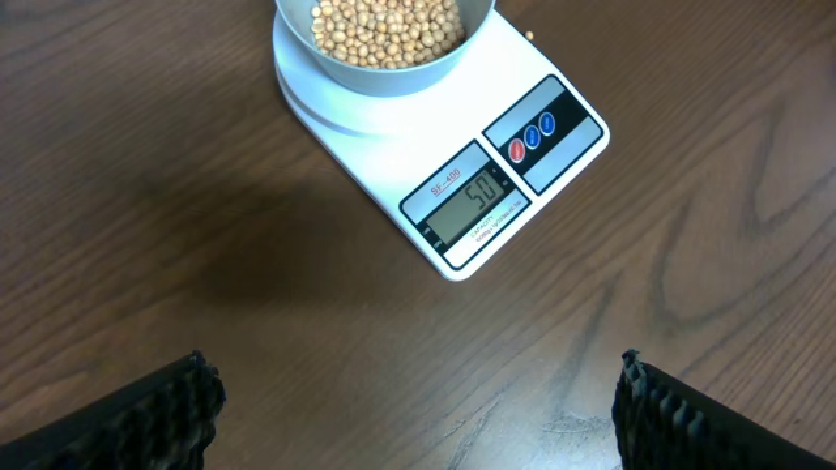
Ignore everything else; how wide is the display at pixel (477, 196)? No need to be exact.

The display at pixel (477, 196): about 2 centimetres.

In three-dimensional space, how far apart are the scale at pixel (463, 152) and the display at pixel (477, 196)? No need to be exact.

Looks like 3 centimetres.

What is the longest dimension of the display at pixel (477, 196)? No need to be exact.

That's around 5 centimetres.

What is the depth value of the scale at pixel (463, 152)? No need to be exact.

The camera is 27 centimetres from the scale at pixel (463, 152).

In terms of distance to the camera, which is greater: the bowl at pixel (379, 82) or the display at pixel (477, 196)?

The more distant is the display.

